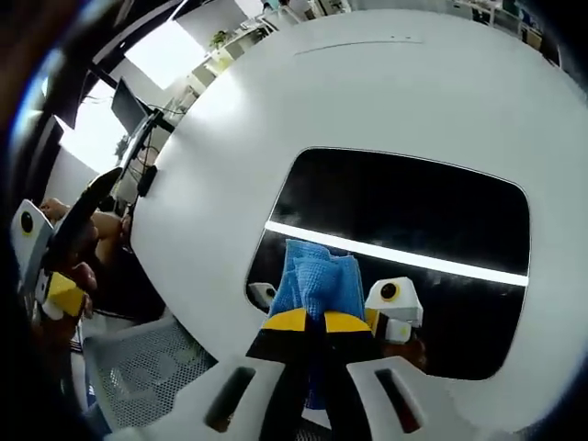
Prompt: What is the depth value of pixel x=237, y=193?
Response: 21.4 centimeters.

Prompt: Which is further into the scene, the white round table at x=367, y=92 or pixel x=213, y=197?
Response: Pixel x=213, y=197.

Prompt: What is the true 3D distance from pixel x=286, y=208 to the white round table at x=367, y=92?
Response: 17.7 centimeters.

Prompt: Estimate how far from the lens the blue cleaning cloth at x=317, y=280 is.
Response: 10.3 centimeters.

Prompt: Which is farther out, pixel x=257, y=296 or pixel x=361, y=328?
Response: Pixel x=257, y=296.

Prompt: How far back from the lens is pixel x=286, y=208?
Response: 17.4 centimeters.

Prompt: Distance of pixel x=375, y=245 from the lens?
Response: 13.0 centimeters.

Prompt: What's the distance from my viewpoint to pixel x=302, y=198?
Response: 17.0 centimeters.

